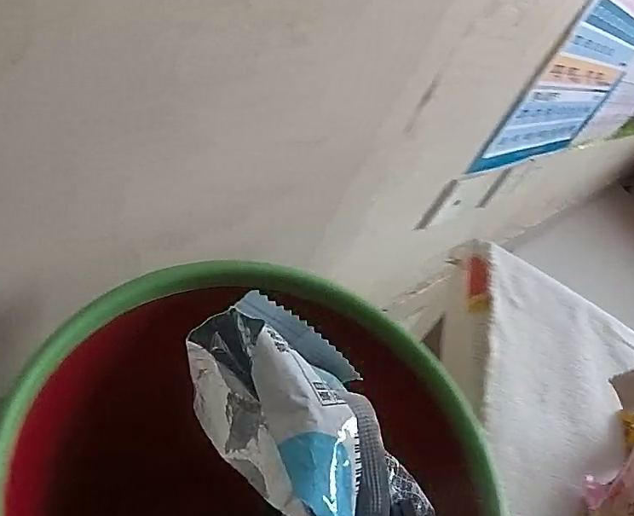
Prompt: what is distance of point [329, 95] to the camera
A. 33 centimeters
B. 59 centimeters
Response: A

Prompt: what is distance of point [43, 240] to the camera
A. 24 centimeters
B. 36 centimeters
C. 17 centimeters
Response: A

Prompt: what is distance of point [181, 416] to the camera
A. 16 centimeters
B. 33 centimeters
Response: B

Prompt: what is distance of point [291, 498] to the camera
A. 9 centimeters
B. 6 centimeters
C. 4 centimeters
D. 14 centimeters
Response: A

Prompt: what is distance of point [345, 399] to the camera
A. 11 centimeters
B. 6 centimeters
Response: A

